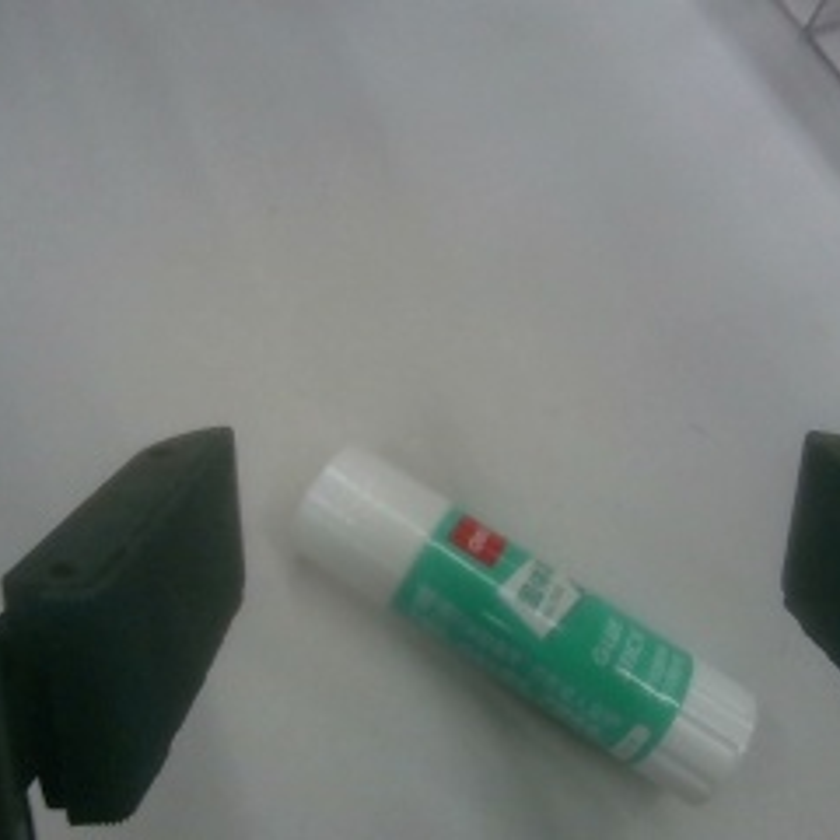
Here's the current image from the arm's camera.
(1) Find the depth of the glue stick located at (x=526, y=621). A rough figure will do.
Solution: around 6 in
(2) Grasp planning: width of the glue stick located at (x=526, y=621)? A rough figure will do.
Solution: around 1 in
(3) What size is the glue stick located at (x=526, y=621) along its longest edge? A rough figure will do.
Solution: around 4 in
